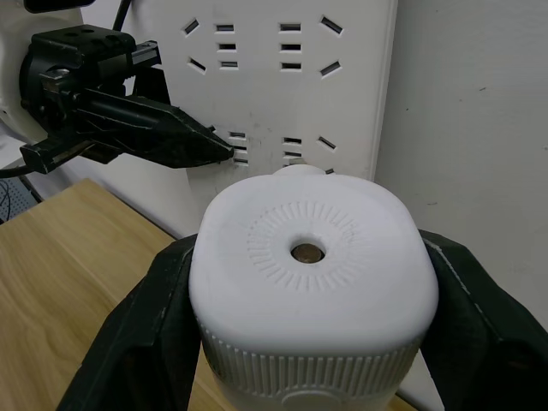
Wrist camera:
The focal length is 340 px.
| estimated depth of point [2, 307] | 38.9 cm |
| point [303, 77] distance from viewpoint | 12.4 cm |
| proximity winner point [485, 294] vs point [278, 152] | point [485, 294] |
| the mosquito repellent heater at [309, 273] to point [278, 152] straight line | 8.3 cm |
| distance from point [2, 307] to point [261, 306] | 46.6 cm |
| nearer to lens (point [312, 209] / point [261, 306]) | point [261, 306] |
